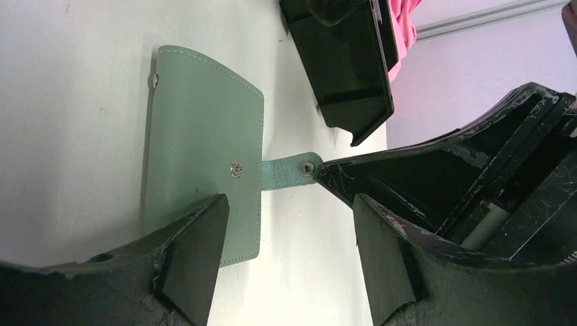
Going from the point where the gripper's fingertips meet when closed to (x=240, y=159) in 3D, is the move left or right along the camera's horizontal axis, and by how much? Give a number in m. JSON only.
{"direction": "left", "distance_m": 0.028}

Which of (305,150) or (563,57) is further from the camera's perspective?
(563,57)

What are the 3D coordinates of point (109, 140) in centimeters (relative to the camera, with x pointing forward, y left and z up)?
(11.7, 7.4, 0.9)

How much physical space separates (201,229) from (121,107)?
2.51 inches

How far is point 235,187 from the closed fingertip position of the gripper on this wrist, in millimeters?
33

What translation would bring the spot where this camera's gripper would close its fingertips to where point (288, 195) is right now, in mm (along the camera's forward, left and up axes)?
(99, 2, -8)

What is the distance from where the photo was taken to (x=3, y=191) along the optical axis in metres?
0.09

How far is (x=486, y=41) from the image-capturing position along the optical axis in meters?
0.69

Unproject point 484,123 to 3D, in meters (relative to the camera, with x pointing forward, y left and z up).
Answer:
(0.134, -0.088, 0.019)

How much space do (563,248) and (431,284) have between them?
0.321ft

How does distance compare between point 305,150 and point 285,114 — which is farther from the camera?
point 305,150

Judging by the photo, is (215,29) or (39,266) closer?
(39,266)

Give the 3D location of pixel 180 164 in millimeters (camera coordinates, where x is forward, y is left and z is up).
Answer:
(130, 50, 0)

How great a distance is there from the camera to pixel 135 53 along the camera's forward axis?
0.13 metres

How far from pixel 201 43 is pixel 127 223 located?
107mm

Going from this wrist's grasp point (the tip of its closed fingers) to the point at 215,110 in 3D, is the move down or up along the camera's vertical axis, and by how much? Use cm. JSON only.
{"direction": "up", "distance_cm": 4.6}

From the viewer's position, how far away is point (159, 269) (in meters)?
0.07

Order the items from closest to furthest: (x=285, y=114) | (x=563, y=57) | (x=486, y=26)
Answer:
(x=285, y=114) → (x=563, y=57) → (x=486, y=26)

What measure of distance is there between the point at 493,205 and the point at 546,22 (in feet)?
2.52

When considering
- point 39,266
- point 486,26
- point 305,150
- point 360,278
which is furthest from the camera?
point 486,26

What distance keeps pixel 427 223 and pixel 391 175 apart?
32 millimetres

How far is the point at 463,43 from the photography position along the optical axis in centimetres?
72.0

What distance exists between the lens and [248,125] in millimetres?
174

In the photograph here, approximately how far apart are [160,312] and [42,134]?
73 millimetres

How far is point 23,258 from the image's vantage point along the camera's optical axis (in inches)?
3.57

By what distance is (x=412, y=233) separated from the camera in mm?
92

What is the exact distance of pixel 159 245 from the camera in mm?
83
